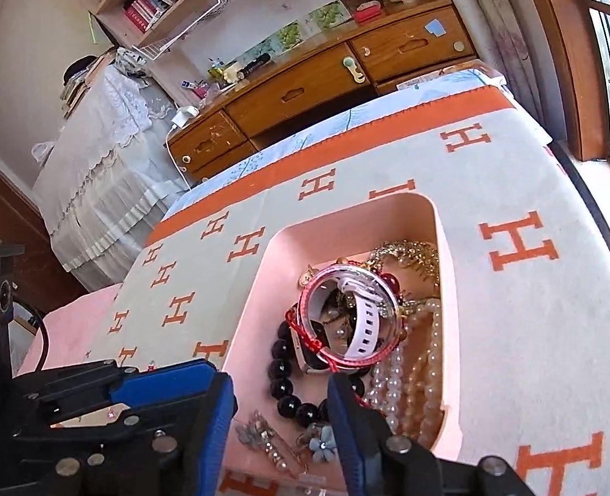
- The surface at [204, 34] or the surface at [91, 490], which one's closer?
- the surface at [91, 490]
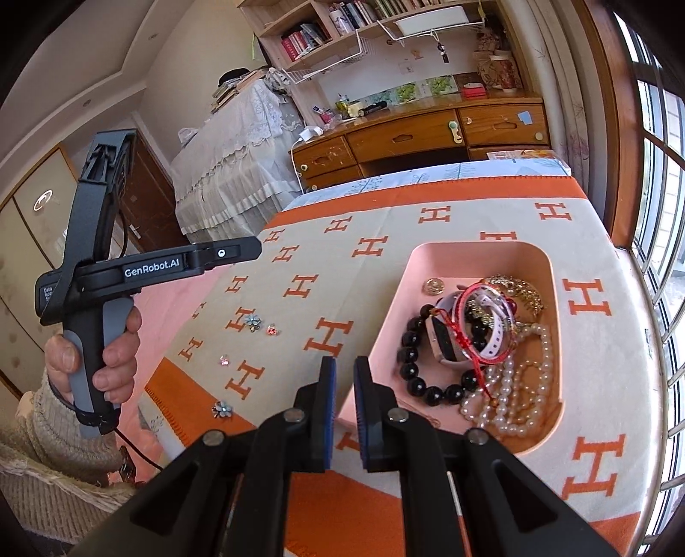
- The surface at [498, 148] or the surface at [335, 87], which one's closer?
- the surface at [498, 148]
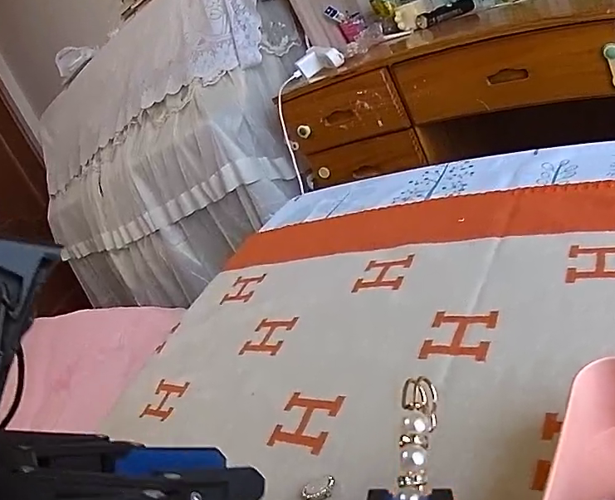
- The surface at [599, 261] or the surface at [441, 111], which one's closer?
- the surface at [599, 261]
